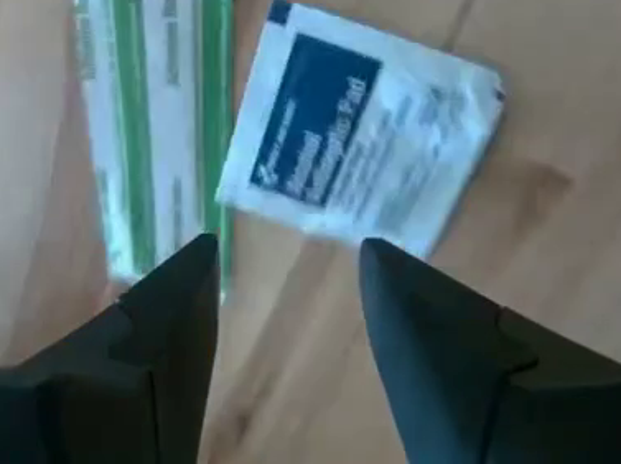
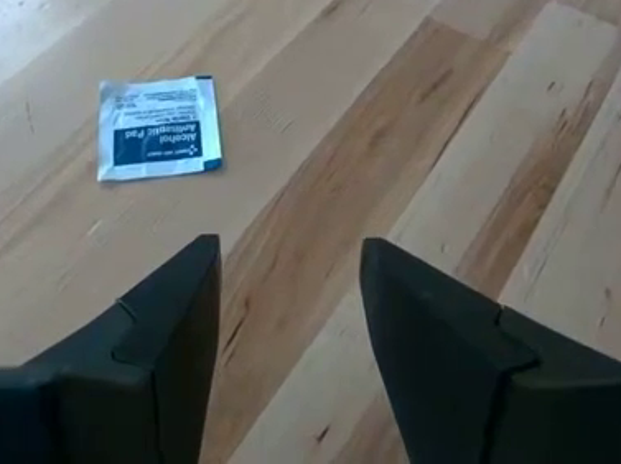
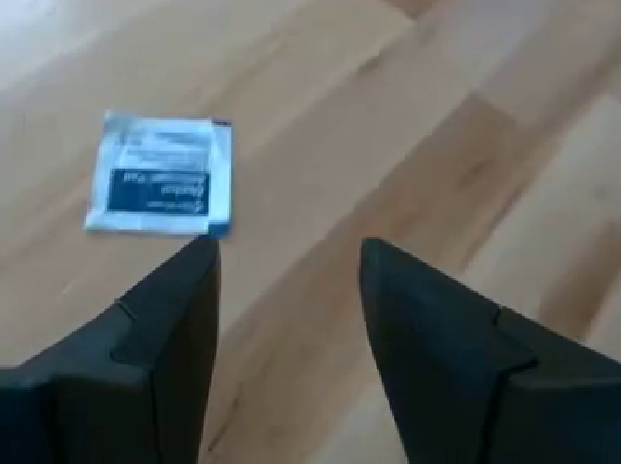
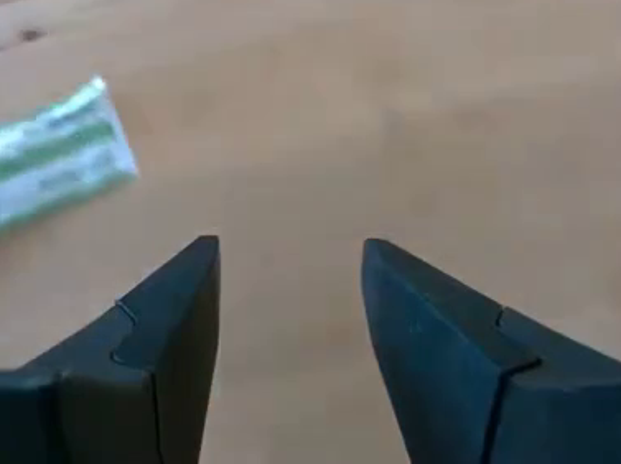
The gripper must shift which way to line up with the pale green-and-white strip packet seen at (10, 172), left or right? Left
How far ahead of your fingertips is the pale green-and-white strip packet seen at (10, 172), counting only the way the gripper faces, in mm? ~91mm
